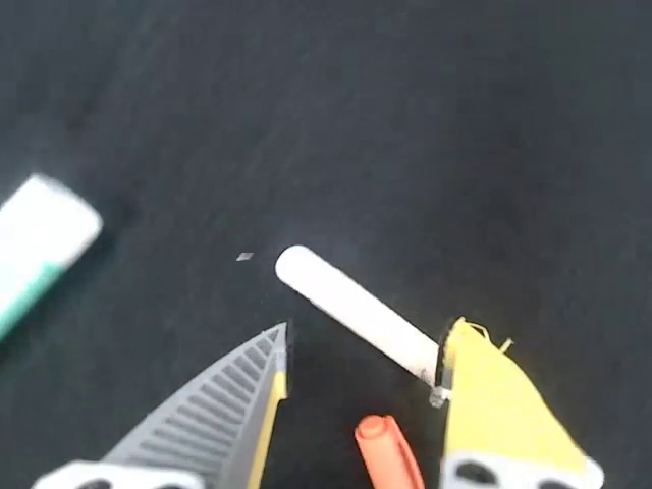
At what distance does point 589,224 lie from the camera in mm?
165

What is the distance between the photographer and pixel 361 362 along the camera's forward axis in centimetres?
16.0

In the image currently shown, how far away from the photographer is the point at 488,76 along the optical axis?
0.15 m

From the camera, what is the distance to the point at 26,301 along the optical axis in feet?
0.42

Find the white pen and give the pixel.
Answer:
(351, 311)

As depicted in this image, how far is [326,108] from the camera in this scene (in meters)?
0.14

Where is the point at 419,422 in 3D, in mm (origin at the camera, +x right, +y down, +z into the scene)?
(37, 66, 167)

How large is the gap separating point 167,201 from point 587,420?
0.17 m

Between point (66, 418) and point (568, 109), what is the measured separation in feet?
0.62

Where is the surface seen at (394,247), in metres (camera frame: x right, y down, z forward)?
(0.026, 0.002, 0.153)

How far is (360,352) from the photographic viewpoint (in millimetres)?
159

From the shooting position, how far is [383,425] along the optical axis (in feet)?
0.52

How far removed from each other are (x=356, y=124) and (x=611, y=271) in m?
0.11

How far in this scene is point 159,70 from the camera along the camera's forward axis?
5.28 inches

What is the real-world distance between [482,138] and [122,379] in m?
0.14
